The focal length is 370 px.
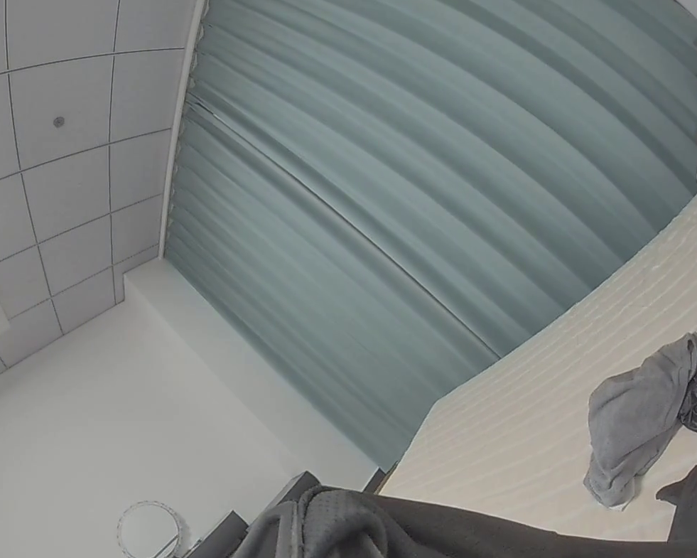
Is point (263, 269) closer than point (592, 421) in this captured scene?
No

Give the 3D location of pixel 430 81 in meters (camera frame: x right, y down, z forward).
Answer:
(0.371, -0.864, 1.533)

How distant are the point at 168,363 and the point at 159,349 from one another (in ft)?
0.570

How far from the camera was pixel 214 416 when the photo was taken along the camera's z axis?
2.935 m

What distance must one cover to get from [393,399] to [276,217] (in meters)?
1.475

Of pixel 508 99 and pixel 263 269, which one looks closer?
pixel 508 99

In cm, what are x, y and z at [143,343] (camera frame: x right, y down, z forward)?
(-189.6, 57.9, 305.8)

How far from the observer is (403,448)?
2.663 metres

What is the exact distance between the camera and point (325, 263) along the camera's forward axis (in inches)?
90.24

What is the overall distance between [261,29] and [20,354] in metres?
3.113

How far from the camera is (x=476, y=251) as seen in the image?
5.784 feet

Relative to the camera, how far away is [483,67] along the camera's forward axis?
1.399m

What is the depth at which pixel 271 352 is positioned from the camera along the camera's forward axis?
3.025 m

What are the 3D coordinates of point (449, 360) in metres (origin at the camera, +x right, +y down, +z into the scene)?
(0.596, 0.462, 2.108)

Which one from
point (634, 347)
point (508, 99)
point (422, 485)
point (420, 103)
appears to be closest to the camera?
point (634, 347)

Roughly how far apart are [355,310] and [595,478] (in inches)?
73.75

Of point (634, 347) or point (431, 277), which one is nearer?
point (634, 347)

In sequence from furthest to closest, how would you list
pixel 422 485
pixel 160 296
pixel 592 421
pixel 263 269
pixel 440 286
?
pixel 160 296 → pixel 263 269 → pixel 440 286 → pixel 422 485 → pixel 592 421

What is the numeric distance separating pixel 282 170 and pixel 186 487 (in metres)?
2.484

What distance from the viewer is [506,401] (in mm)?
1170

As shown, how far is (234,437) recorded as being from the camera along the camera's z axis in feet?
9.501

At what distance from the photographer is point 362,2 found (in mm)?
1499

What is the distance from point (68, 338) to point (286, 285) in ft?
7.100
